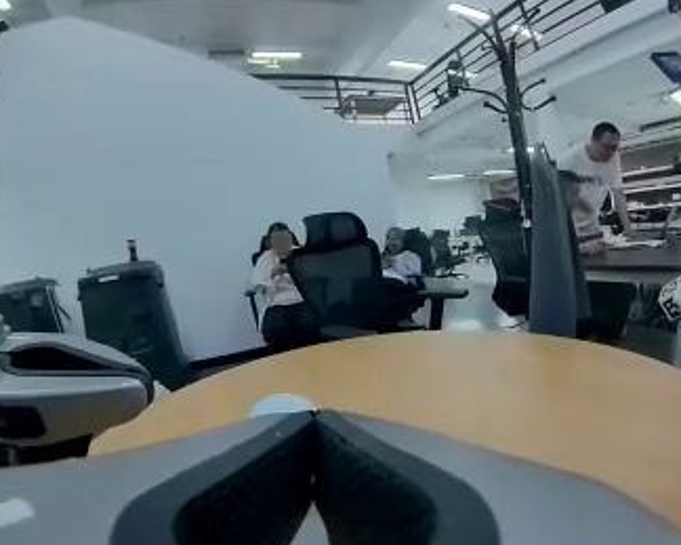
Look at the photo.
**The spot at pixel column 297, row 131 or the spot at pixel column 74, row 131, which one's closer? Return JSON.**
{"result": "spot at pixel column 74, row 131"}

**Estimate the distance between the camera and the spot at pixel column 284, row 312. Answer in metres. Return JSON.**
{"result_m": 2.07}

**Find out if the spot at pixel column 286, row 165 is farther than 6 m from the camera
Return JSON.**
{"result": false}

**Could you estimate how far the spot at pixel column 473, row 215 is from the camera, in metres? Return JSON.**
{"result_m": 6.32}

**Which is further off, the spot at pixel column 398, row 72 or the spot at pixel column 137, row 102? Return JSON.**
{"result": "spot at pixel column 398, row 72"}

